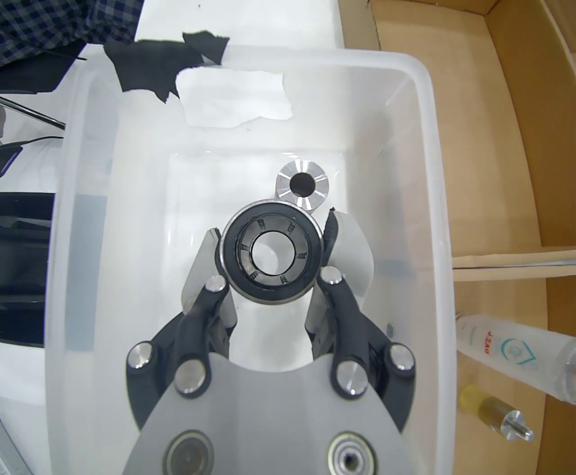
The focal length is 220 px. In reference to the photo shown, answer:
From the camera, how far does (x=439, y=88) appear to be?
21.9 centimetres

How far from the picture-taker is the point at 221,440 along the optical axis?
46 mm

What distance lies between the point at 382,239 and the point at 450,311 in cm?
6.1

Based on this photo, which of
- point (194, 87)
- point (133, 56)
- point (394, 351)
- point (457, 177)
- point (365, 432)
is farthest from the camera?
point (457, 177)

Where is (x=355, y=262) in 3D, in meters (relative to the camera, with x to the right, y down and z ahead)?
(0.034, 0.015, 0.099)

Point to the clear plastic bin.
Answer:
(431, 179)

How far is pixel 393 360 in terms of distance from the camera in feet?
0.216

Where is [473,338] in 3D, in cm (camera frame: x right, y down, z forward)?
(15.8, 8.9, 16.4)

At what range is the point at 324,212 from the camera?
0.201 m

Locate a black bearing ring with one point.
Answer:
(271, 287)

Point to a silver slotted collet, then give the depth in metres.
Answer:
[284, 181], 0.153 metres

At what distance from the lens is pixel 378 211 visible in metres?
0.155

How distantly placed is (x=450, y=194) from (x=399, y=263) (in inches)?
5.25

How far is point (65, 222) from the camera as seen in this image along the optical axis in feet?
0.334

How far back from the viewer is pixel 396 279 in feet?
0.438

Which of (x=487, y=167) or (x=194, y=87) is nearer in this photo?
(x=194, y=87)

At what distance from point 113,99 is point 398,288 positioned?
0.705 ft

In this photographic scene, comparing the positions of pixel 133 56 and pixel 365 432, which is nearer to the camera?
pixel 365 432

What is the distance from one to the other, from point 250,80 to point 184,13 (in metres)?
0.203

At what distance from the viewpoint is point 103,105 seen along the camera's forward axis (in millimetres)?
124
